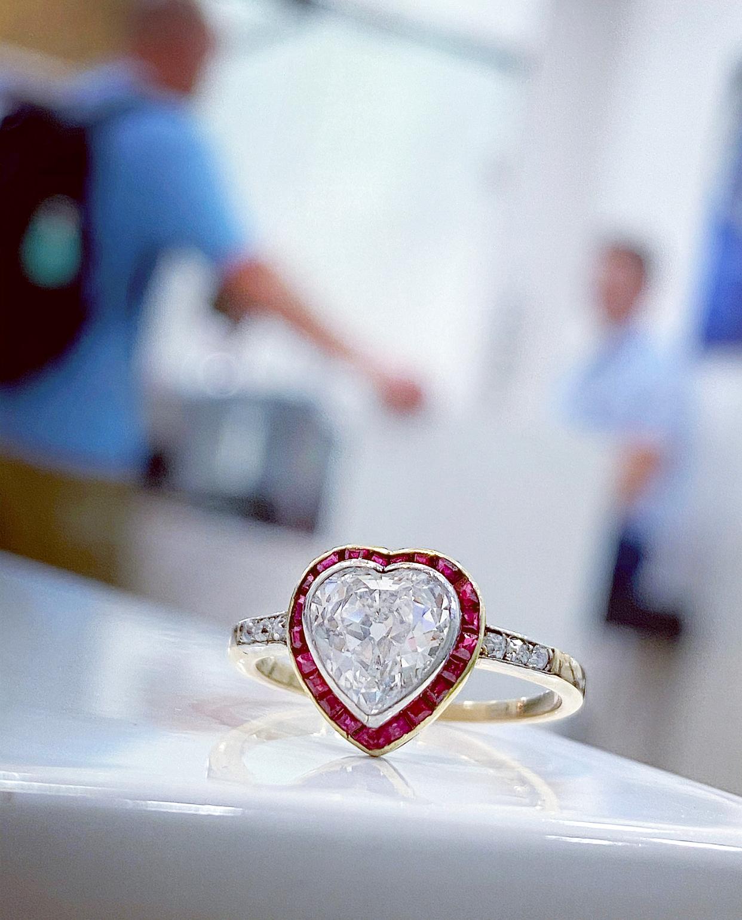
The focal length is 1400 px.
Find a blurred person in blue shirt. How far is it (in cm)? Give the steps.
Pixel: (640, 439)
Edge pixels: (618, 240), (656, 635)
Size in pixels = sqrt((656 - 618)^2 + (635 - 240)^2) = 397 px
Real size: about 100.0 cm
Depth = focal length * real size / size in pixels = 1400 * 100.0 / 397 = 352.6 cm
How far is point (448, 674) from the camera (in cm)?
124.1
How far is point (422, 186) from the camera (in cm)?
401.3
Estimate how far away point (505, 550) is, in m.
2.932
